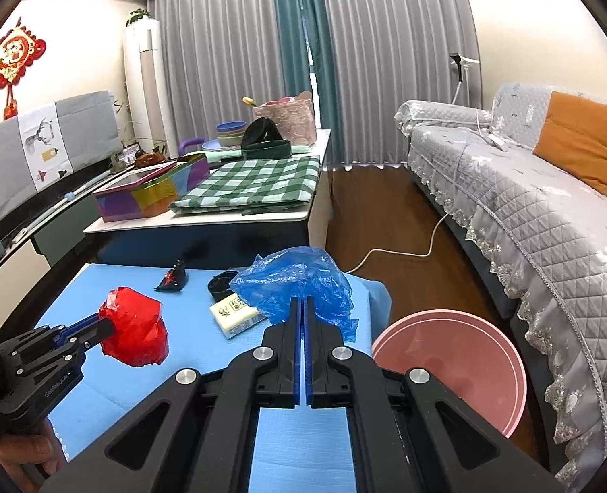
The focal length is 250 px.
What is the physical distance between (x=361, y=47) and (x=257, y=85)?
0.95 m

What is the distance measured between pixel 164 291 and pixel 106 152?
1646 millimetres

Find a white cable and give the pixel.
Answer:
(401, 253)

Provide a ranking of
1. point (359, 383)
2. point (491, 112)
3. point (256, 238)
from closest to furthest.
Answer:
point (359, 383) < point (256, 238) < point (491, 112)

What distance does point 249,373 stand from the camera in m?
0.07

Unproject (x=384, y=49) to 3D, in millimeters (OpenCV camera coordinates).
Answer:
(670, -1625, 1481)

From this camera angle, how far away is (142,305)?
19.8cm

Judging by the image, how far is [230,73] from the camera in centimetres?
173.1

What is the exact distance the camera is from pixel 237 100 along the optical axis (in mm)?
1876

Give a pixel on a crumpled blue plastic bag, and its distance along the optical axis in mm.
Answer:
[297, 287], 129 mm

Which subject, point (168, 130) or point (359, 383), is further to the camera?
point (168, 130)

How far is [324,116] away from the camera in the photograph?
187.3 centimetres

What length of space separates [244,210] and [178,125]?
224.0 cm

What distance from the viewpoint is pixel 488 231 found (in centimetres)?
59.5

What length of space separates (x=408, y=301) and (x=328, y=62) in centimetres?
189.9

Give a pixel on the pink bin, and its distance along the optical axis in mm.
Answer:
[458, 360], 339 mm

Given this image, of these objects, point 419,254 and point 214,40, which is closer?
point 419,254

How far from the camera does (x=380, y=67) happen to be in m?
1.58

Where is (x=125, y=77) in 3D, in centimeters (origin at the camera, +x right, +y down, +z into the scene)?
(-155.2, -147.8, 135.6)

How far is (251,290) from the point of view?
13.6 centimetres
